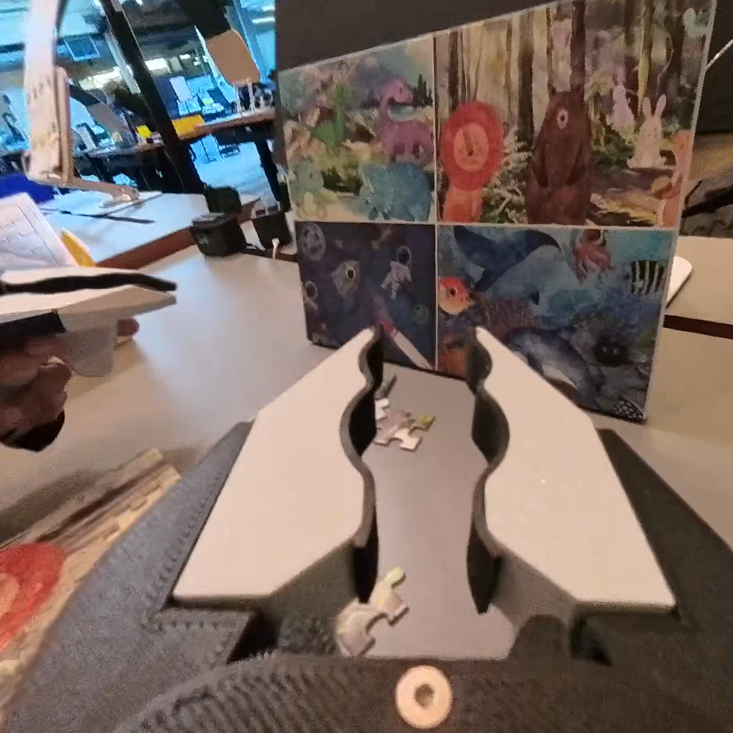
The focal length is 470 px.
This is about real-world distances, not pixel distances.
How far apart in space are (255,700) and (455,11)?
38.0 cm

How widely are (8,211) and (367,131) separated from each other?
582 millimetres

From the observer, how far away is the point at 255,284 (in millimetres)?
638

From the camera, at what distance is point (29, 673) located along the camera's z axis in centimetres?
6.1

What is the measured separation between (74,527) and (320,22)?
418mm

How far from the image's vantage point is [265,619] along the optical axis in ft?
0.211

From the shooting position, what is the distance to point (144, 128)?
4446 mm

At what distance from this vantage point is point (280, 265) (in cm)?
68.2

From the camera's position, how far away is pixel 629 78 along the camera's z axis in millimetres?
219

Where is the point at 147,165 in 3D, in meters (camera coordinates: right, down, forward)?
(-1.810, -1.699, 4.313)

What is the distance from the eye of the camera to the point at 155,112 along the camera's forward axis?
158.3cm

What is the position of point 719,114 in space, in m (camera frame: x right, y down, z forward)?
(0.183, -0.130, 0.222)

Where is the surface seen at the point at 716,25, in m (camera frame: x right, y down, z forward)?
(0.176, -0.170, 0.215)

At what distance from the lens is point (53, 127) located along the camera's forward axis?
115.6 cm

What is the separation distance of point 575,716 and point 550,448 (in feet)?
0.151

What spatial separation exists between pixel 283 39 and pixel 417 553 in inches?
17.23

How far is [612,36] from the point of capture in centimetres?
22.0

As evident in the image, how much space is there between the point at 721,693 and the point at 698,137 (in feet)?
0.927
